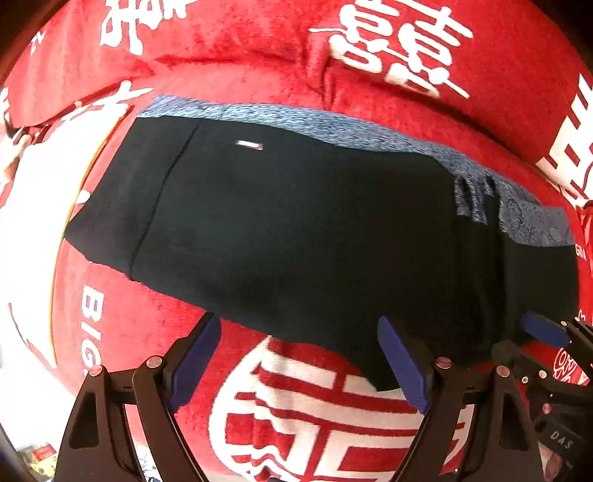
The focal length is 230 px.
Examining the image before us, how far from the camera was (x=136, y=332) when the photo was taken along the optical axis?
5.99 inches

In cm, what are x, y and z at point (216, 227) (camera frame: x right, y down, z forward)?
(-5.8, -1.8, 15.3)

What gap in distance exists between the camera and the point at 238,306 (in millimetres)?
144

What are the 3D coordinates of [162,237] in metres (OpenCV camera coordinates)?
(-0.100, -0.011, 0.145)

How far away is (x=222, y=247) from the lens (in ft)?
0.493

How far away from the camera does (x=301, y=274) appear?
151mm

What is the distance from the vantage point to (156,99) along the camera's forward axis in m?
0.173

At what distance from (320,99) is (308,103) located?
1.7cm

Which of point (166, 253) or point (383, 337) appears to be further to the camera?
point (166, 253)

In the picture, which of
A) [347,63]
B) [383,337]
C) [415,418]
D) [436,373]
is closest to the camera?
[436,373]

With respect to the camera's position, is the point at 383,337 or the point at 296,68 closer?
the point at 383,337

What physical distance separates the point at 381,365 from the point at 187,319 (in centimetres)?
15.2

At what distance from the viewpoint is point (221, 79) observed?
223 mm

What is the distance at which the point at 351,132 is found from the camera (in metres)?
0.183

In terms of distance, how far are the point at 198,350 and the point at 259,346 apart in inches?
3.76

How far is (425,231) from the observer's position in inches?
6.27

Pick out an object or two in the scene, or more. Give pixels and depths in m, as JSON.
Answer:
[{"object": "pants", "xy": [297, 230], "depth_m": 0.157}, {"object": "red blanket", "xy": [259, 74], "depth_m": 0.228}]

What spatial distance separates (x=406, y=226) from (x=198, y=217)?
0.513ft
